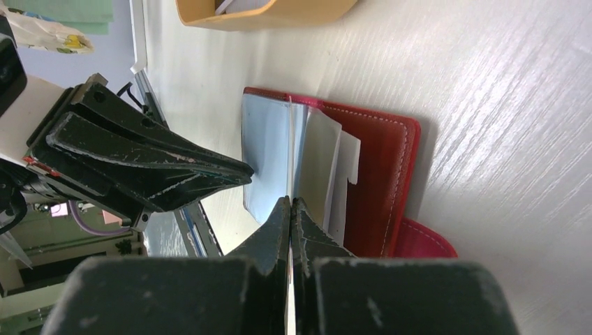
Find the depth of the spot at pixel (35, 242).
roughly 400.1 cm

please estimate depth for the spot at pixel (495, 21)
roughly 9.4 cm

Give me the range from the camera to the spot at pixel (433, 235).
roughly 11.6 cm

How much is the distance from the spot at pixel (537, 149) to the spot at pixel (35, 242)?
roughly 536.3 cm

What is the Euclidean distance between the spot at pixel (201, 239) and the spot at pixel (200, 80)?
roughly 20.8 cm

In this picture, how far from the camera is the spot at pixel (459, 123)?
roughly 10.6 cm

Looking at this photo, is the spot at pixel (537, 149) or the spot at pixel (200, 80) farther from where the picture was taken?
the spot at pixel (200, 80)

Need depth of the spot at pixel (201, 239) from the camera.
roughly 40.8 cm

